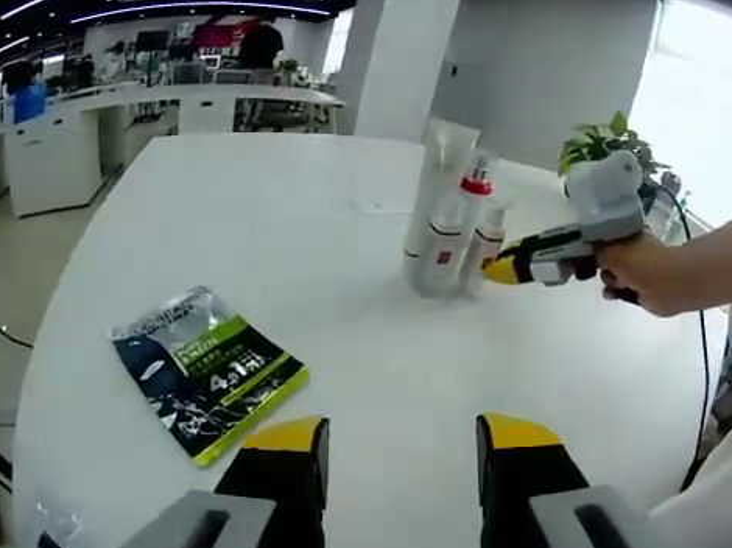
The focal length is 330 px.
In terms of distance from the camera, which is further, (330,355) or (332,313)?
(332,313)

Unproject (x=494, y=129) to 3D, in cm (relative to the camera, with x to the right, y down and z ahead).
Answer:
(122.9, -141.2, 281.4)

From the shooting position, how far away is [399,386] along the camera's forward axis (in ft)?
0.847

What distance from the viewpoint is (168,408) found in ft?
0.640

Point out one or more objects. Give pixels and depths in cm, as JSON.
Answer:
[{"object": "potted plant", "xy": [597, 147], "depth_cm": 82.1}, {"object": "big white table", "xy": [274, 232], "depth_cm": 43.2}, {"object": "green packet", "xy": [204, 369], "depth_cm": 23.3}]

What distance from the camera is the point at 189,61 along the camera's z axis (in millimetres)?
2983

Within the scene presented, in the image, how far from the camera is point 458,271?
365mm

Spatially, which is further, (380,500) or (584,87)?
(584,87)

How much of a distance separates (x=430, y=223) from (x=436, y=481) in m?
0.245

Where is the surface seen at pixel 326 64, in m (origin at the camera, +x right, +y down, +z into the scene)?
(-0.791, -3.695, 4.966)

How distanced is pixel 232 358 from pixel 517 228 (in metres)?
0.585

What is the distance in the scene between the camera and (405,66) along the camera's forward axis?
2.378m

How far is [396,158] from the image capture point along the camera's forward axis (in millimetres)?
905

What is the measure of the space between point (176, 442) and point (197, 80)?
13.835ft

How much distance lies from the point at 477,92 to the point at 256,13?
4526 mm

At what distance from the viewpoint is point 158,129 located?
3.483m

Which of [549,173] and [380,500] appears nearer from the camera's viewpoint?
[380,500]

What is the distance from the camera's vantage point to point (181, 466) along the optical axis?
0.165 meters
